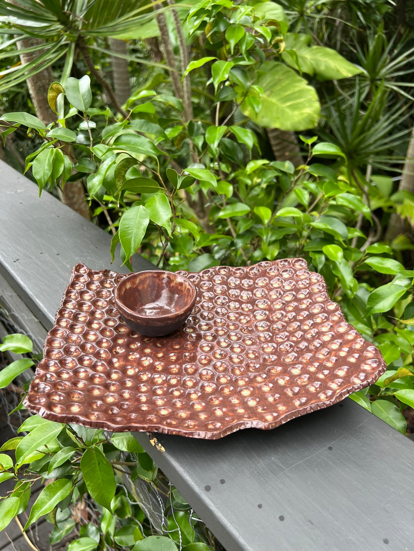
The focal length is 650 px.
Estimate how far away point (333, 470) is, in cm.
56.6
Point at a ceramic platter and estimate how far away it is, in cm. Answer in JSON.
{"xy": [207, 357], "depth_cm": 64.0}
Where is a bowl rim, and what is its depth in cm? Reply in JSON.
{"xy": [161, 316], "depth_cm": 65.4}
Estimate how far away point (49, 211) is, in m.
0.91
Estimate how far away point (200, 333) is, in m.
0.67
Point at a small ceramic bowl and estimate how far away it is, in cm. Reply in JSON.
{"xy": [155, 301], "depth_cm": 71.1}
